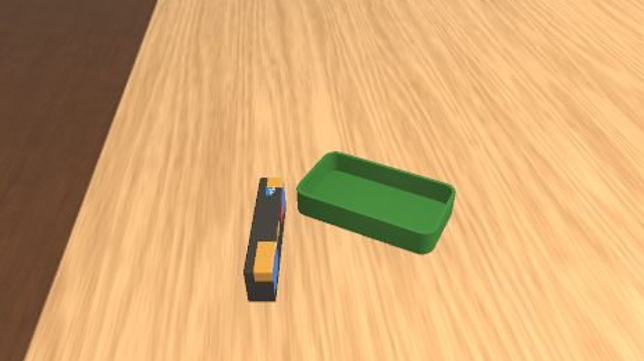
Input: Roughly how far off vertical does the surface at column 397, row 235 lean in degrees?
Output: 0 deg
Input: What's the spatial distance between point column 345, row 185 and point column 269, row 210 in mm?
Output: 67 millimeters
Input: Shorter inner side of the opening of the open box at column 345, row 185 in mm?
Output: 44 millimeters
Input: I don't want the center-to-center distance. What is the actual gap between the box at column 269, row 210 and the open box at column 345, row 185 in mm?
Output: 7 millimeters
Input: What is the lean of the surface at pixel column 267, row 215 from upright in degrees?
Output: 90 deg
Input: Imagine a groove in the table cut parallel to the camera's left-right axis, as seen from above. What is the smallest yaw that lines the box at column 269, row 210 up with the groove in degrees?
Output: 89 deg
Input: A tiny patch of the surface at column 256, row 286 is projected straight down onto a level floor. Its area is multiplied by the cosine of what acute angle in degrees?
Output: 90 deg
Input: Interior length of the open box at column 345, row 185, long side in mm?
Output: 82 millimeters
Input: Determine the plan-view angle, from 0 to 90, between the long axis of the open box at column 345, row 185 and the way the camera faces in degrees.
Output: 61 deg
